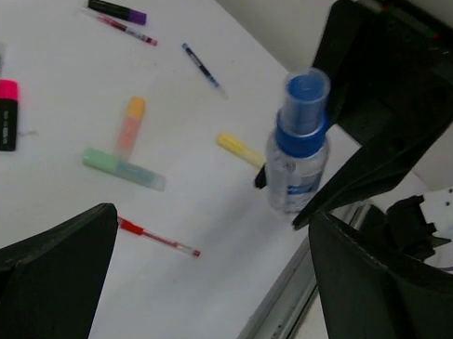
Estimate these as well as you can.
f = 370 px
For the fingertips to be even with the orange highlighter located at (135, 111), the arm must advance 34.7 centimetres.
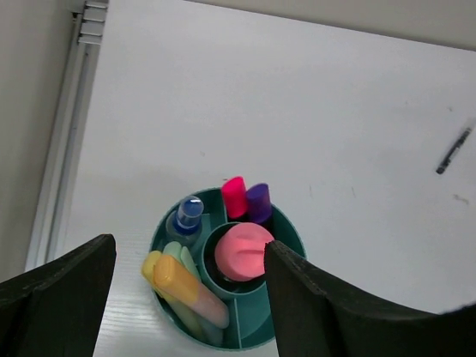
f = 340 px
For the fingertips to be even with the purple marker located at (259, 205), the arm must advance 11.7 centimetres.
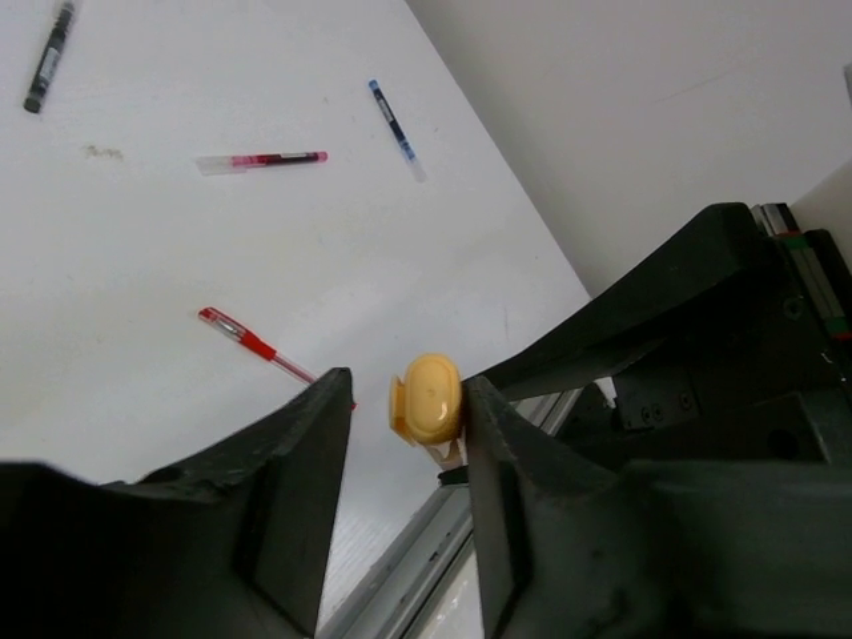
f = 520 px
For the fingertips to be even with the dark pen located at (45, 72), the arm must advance 30.1 centimetres.
